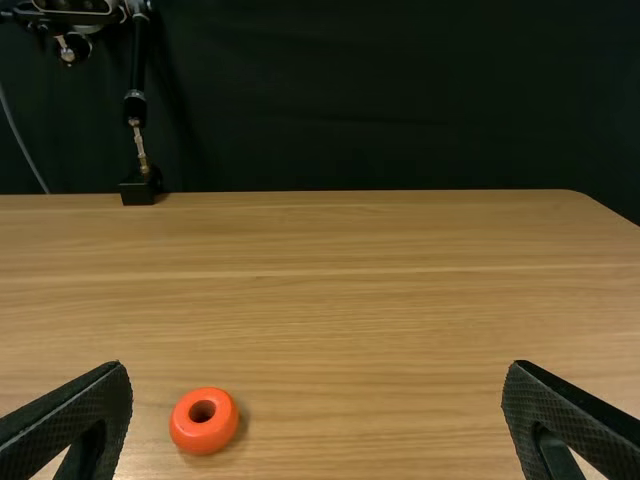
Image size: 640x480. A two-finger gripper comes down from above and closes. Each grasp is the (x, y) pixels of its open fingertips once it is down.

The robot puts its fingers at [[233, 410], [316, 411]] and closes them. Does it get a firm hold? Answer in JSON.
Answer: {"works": false, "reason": "finger_hits_object"}

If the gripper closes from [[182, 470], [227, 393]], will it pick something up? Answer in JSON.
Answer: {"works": true}

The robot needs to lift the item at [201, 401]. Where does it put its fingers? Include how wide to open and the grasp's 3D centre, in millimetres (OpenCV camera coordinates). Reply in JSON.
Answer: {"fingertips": [[155, 446], [254, 411]], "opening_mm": 65, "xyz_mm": [-71, 124, 256]}

